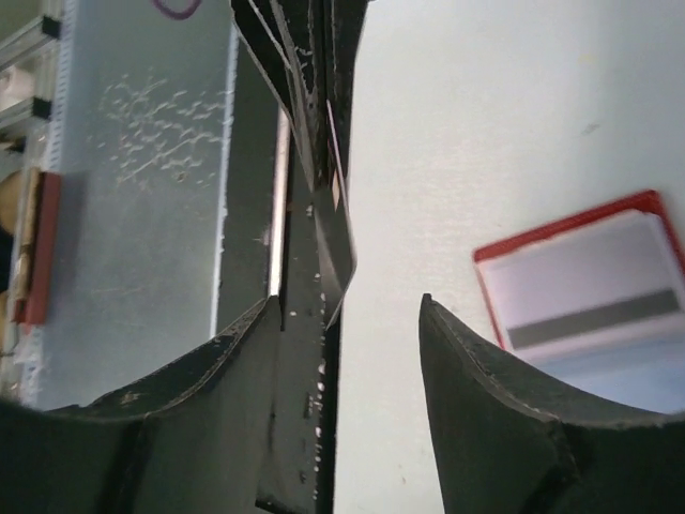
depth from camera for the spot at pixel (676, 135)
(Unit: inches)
It's about 9.3 in away.
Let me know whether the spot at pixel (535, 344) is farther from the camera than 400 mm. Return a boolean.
False
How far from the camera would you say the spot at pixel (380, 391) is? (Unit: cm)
Estimated at 32.1 cm.
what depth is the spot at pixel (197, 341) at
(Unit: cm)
Around 42.9 cm.
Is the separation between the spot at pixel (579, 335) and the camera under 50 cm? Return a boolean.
True
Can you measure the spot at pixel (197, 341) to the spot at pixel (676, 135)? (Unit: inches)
Estimated: 15.4 in.
